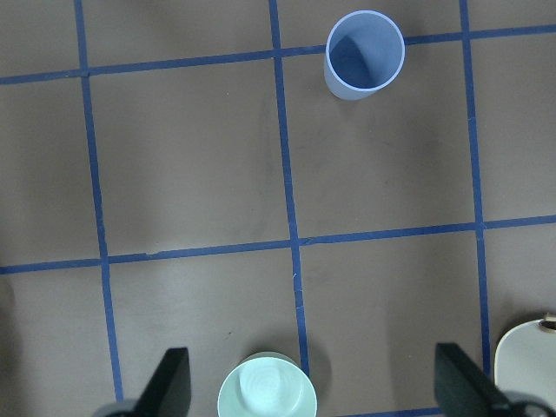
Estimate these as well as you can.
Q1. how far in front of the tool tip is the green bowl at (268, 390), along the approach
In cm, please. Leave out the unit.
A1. 34.3

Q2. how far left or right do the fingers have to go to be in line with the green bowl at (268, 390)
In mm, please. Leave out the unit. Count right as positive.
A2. -28

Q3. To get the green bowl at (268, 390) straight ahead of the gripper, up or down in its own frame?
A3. down

